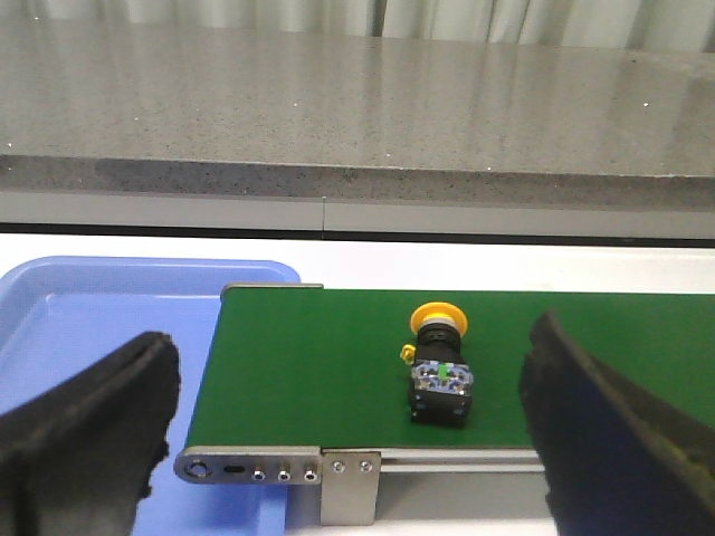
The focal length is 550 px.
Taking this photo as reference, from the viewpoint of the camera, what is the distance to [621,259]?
62.7 centimetres

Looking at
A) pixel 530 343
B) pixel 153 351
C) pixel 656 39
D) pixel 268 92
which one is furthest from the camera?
pixel 656 39

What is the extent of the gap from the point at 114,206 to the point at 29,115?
160 millimetres

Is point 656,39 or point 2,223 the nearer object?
point 2,223

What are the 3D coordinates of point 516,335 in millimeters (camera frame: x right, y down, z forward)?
(116, 66, 403)

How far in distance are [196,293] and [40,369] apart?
13.8cm

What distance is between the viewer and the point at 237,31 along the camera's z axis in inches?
40.37

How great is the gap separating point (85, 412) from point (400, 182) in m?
0.524

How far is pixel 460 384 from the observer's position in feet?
1.068

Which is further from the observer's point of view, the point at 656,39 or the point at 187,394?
the point at 656,39

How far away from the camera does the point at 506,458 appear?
32.2cm

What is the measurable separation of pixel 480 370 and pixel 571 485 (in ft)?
0.916

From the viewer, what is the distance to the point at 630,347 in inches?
15.59

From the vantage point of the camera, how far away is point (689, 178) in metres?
0.599

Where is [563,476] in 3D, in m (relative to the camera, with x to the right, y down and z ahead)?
(0.038, 0.042, 0.102)

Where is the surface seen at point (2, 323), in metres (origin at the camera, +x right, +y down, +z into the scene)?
(-0.291, 0.064, 0.456)

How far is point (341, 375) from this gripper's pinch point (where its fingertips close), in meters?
0.249

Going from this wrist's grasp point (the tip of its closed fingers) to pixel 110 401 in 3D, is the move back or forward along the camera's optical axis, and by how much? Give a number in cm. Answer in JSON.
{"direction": "back", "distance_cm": 3.0}

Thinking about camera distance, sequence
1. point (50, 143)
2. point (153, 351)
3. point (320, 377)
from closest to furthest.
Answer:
point (153, 351)
point (320, 377)
point (50, 143)

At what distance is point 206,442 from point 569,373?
0.260 m

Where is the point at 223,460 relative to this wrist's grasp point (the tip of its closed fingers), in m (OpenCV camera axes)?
(-0.074, 0.086, 0.190)

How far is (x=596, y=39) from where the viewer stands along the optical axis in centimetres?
108.7

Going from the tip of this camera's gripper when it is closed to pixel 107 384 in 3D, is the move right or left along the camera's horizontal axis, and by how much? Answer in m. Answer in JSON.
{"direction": "left", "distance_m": 0.038}

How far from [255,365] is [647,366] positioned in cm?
26.7

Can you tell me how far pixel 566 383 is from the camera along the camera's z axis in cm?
10.0

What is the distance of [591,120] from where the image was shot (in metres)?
0.731
